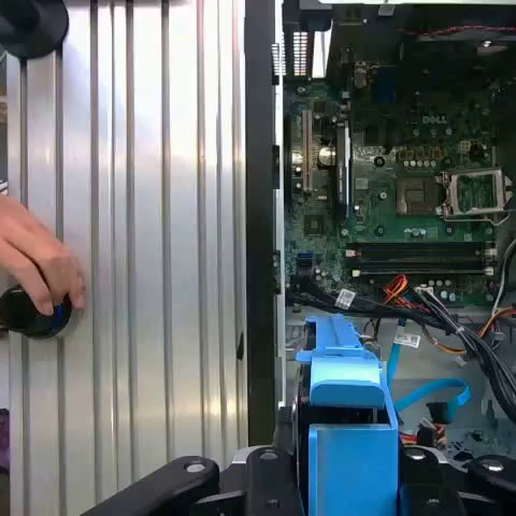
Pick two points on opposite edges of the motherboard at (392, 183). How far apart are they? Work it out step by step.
Real span ≈ 19.8 cm
Endpoints: (385, 283), (398, 103)
Apparent span = √((398 - 385)² + (283 - 103)²) = 180 px
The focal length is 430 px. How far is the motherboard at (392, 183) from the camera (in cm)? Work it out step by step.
Depth = focal length × real span / apparent span = 430 × 19.8 / 180 = 47.3 cm
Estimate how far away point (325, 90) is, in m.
0.465
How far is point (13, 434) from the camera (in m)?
0.471
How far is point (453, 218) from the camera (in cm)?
46.4
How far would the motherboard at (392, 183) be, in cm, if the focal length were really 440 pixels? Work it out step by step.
Depth = focal length × real span / apparent span = 440 × 19.8 / 180 = 48.4 cm
